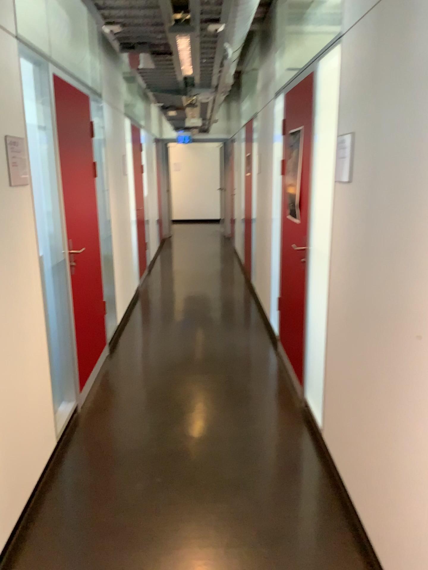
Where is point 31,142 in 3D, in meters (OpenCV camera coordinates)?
(-0.90, -0.68, 2.34)

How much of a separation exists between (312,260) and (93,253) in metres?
1.86

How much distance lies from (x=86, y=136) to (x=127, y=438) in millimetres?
2225

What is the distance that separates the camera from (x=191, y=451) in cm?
268

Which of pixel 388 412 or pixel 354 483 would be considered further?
pixel 354 483

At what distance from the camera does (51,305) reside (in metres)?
2.88

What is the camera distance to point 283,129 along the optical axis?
335cm

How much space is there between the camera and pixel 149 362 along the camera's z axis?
3.93m

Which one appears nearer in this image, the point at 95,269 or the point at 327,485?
the point at 327,485

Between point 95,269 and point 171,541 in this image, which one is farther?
point 95,269

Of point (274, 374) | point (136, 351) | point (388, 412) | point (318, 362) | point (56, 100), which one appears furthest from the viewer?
point (136, 351)

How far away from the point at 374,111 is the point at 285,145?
5.29 ft

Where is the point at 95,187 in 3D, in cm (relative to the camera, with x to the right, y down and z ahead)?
(-96, -75, 388)

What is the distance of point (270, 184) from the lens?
4.38 m

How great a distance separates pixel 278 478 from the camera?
8.02ft

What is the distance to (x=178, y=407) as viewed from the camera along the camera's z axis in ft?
10.5

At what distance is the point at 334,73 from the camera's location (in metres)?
2.22

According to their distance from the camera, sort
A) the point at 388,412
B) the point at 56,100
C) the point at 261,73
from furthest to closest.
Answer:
1. the point at 261,73
2. the point at 56,100
3. the point at 388,412

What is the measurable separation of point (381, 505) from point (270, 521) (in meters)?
0.61

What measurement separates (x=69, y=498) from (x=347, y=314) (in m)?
1.61

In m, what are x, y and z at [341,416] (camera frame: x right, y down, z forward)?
(0.61, 0.65, 2.24)

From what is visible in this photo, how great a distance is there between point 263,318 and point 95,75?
2.81 meters

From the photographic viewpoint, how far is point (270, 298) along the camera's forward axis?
175 inches
